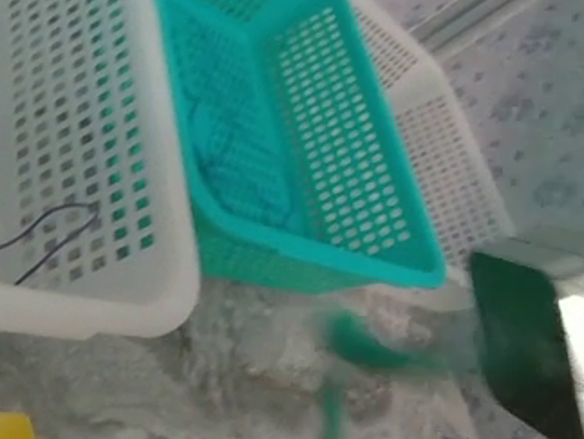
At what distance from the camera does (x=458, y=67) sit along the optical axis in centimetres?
88.4

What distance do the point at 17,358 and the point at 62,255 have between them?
5.7cm

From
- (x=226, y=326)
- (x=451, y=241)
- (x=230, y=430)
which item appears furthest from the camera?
(x=451, y=241)

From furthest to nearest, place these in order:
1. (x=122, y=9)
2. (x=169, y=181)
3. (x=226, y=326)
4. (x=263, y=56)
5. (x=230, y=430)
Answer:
(x=263, y=56) > (x=226, y=326) > (x=230, y=430) > (x=122, y=9) > (x=169, y=181)

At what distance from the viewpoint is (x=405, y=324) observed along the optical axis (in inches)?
28.10

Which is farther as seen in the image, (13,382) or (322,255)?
(322,255)

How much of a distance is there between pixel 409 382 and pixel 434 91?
0.381 metres

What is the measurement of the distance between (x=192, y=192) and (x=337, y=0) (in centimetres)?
37.6

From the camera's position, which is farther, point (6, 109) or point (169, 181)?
point (6, 109)

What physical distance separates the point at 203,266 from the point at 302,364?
128 millimetres

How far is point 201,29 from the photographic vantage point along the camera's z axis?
0.643m

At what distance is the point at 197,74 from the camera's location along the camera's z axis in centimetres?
60.3

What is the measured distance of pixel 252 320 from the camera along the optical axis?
1.707 feet

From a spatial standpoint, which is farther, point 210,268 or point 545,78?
point 545,78

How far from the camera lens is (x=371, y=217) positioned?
1.895ft

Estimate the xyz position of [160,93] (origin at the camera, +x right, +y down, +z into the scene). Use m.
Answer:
(-0.068, -0.066, 0.366)

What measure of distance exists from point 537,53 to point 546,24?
0.119 feet

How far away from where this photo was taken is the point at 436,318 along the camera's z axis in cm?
77.1

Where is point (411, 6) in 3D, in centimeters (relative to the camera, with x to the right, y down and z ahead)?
(14.3, -25.7, 84.0)

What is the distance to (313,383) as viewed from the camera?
21.42 inches

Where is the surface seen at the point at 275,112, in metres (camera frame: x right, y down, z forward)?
(-0.015, -0.100, 0.660)

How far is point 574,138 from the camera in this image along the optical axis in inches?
30.90

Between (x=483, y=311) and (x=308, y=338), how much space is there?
0.408 metres
